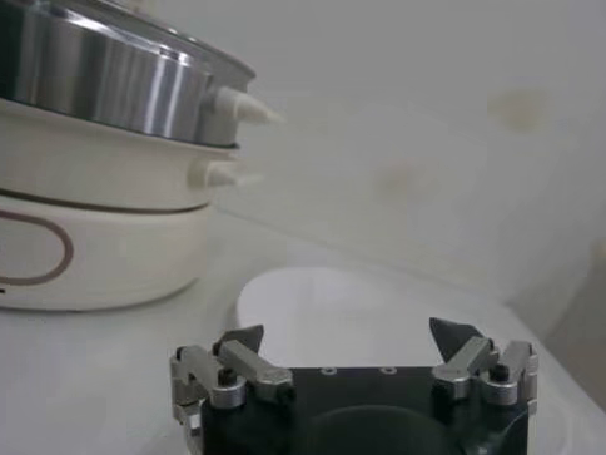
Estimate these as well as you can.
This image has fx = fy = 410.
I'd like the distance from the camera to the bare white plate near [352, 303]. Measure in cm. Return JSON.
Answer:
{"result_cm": 48.4}
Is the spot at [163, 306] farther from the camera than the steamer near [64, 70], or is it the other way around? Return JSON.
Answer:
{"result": "spot at [163, 306]"}
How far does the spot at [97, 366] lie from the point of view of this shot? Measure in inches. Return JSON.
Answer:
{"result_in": 11.0}
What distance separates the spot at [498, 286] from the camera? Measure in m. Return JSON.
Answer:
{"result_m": 0.713}
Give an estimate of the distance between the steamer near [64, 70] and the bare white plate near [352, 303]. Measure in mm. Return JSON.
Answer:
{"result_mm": 354}
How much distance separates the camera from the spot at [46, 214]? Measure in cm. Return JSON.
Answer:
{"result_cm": 28.5}
